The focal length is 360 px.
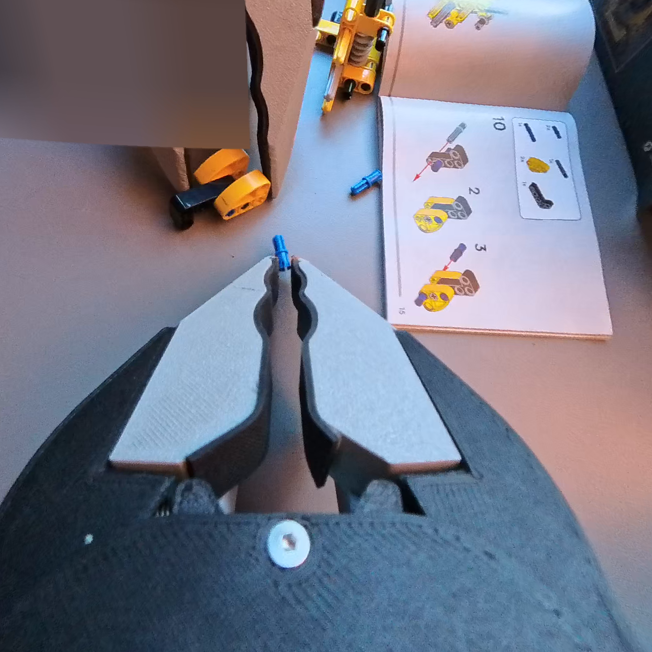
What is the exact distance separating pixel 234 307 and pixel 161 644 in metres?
0.072

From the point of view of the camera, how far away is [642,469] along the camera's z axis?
16.9cm

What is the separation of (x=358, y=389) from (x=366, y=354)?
12 mm

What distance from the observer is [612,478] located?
6.54 inches

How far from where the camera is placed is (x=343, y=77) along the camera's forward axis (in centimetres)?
17.2

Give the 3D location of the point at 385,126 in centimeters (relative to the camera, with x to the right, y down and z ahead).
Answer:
(2.8, -9.8, 17.2)

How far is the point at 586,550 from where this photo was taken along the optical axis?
0.061 metres

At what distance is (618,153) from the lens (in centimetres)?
20.1

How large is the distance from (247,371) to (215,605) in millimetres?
44

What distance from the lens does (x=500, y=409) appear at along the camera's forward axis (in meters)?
0.163

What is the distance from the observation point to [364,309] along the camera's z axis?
106mm

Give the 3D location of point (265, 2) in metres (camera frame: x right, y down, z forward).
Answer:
(-0.021, -0.111, 0.113)

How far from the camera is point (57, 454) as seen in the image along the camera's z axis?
62 millimetres

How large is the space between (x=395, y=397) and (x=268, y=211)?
113mm

